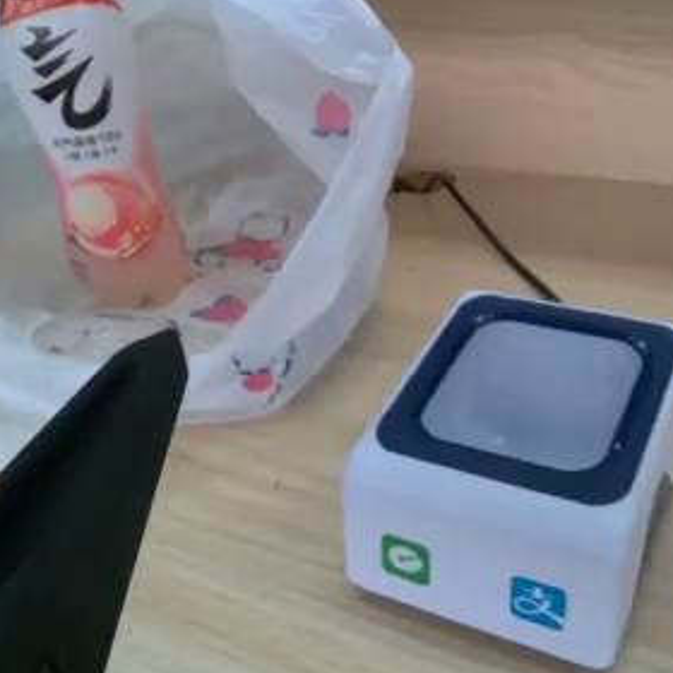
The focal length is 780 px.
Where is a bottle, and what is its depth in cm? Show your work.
Position in the image: (68, 39)
Edges: (40, 141), (143, 115)
Apparent size = sqrt((143 - 40)^2 + (141 - 115)^2) = 106 px
Real size ≈ 5.5 cm
Depth = focal length * real size / apparent size = 780 * 5.5 / 106 = 40.5 cm
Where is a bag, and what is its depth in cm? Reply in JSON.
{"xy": [277, 68], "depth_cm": 44.0}
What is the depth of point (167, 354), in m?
0.117
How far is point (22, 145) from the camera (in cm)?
50.9
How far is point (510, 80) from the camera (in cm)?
59.1
